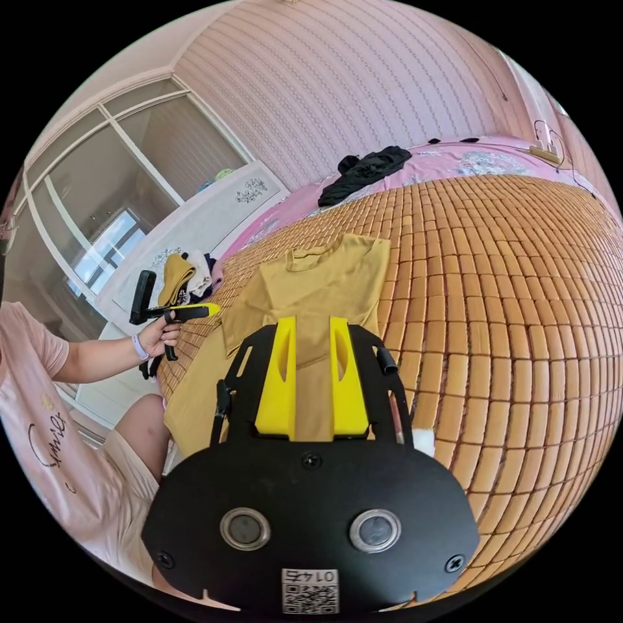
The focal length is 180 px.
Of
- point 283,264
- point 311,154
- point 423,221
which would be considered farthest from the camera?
point 311,154

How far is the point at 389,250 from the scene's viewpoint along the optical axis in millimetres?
288

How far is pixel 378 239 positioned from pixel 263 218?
1.312 meters

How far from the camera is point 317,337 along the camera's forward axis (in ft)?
0.855

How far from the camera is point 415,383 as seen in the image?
15.2 cm

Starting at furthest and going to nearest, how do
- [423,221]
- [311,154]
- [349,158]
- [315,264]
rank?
[311,154], [349,158], [315,264], [423,221]

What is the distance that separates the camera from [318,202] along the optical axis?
27.34 inches

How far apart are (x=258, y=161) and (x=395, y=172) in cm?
148.9

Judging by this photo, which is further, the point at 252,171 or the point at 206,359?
the point at 252,171

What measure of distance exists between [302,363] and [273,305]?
0.175m

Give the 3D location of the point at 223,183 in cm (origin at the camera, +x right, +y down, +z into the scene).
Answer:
(-72.2, -108.6, 115.3)

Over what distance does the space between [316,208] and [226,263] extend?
63.7 centimetres

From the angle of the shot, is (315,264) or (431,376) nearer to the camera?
(431,376)

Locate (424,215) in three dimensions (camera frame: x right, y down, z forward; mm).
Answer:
(229, -207, 298)

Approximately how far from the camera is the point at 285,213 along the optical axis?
1036 millimetres

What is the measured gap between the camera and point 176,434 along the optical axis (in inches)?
11.43

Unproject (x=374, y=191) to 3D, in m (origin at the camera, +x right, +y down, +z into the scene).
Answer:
(0.212, -0.428, 0.518)

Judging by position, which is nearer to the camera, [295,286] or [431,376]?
[431,376]

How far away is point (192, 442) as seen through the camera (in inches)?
9.95

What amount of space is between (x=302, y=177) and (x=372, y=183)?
3.958 ft

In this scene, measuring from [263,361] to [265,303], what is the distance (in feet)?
1.096

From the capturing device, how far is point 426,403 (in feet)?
0.444

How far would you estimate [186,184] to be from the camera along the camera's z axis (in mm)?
1074
